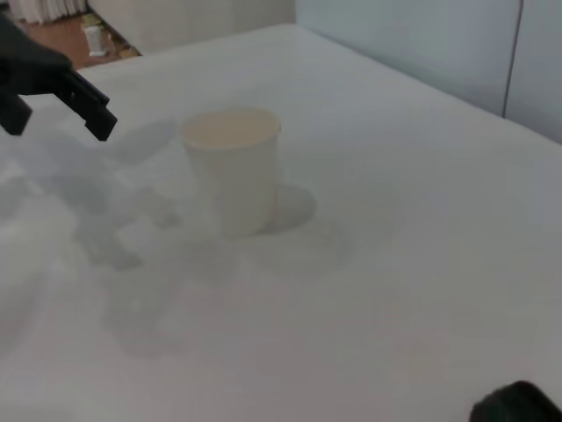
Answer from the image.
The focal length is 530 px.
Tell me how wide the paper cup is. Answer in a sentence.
Measured across, the paper cup comes to 0.058 metres.
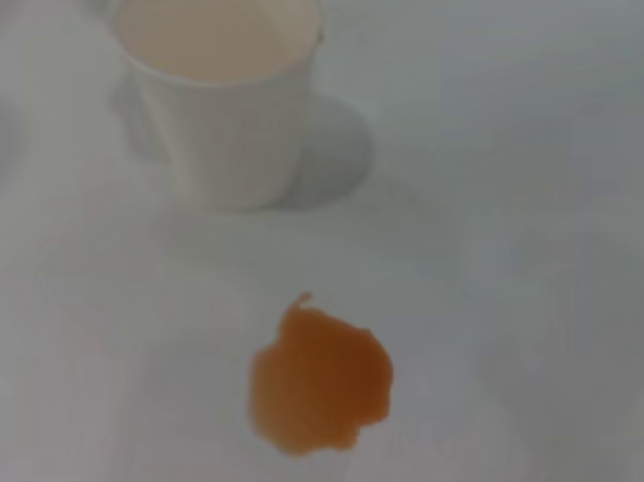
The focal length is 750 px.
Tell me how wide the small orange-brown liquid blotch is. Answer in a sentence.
Measured across, the small orange-brown liquid blotch comes to 0.051 metres.
